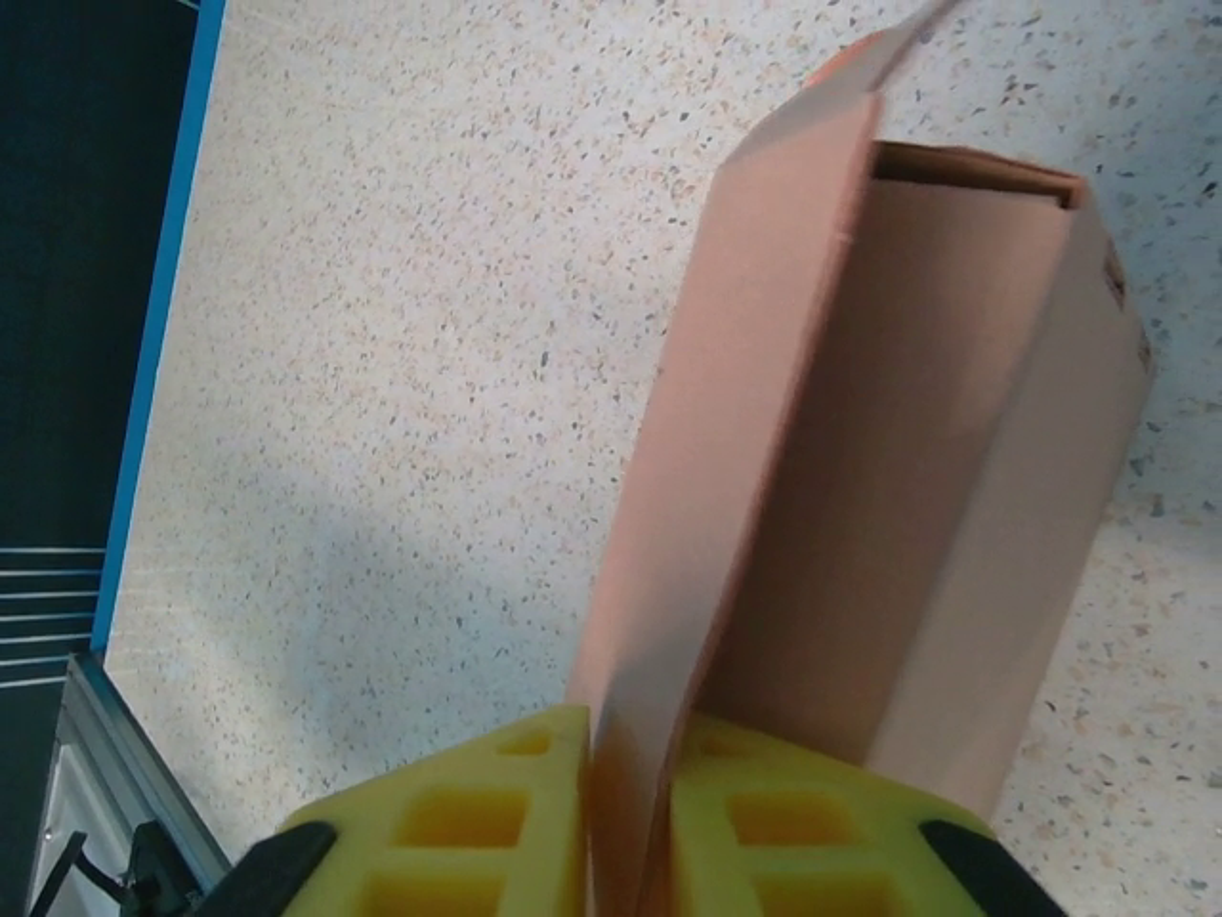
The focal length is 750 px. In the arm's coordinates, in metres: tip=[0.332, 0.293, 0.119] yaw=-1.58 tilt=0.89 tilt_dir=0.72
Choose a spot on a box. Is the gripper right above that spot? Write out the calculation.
Box: pixel (898, 400)
Going straight down, the gripper lands at: (919, 666)
Gap right in the picture ≈ 0.033 m, after correcting for the viewing angle (in raw pixels, the point is left of the landing spot)
Gap up in the picture ≈ 0.040 m
Picture right, in the arm's axes = (cos(yaw), sin(yaw)) = (cos(-1.58), sin(-1.58)) = (-0.009, -1.000)
Picture up, in the arm's axes = (-sin(yaw), cos(yaw)) = (1.000, -0.009)
Move = gap right × picture right + gap up × picture up = 0.033 × (-0.009, -1.000) + 0.040 × (1.000, -0.009) = (0.040, -0.033) m
Goal = tip + move = (0.332, 0.293) + (0.040, -0.033) = (0.372, 0.260) m
Distance to move = √(0.040² + (-0.033)²) = 0.052 m
Lined up (within 0.02 m)? 0.052 ≥ 0.02, so no
